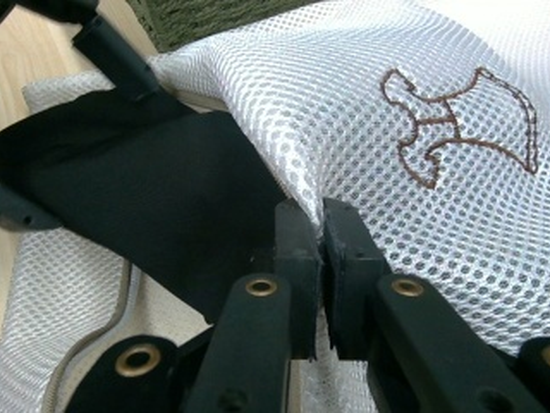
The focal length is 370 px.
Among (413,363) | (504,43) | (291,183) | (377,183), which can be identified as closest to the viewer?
(413,363)

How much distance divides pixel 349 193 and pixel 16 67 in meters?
0.271

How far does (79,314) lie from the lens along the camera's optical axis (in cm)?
19.1

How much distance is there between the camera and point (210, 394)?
0.159 feet

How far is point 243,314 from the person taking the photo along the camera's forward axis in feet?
0.211

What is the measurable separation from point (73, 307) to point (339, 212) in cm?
16.0

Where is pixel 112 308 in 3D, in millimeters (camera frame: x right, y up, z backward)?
(-84, -53, -194)

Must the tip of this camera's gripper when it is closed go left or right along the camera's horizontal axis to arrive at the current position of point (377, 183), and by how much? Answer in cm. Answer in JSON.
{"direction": "right", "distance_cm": 3.2}

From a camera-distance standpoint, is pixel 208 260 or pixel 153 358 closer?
pixel 153 358

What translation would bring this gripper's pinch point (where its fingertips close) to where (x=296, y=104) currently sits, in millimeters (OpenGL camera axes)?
(-2, 43, -23)

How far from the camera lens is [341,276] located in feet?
0.256

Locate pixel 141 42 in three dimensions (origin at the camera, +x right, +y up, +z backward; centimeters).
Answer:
(-10.1, 12.4, -28.2)

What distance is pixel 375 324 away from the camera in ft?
0.243

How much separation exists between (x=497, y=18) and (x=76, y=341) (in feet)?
1.062

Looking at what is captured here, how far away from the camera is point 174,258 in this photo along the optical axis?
18.6 cm

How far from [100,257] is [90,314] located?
3.0 cm

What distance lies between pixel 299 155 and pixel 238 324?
0.066 m

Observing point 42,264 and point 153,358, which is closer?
point 153,358

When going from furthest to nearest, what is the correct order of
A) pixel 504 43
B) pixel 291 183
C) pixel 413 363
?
1. pixel 504 43
2. pixel 291 183
3. pixel 413 363

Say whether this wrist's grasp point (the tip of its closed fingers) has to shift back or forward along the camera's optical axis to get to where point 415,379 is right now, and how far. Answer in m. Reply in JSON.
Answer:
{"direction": "back", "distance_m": 0.057}

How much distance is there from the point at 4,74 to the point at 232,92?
0.743 ft

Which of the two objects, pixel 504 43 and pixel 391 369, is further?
pixel 504 43

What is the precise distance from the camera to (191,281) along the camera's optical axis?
0.184 metres

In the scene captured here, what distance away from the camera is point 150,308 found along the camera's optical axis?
20.3cm

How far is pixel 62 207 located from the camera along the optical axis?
0.636 feet

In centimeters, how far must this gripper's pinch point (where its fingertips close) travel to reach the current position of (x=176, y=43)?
20.2

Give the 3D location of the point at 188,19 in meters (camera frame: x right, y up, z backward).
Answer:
(-0.057, 0.123, -0.246)
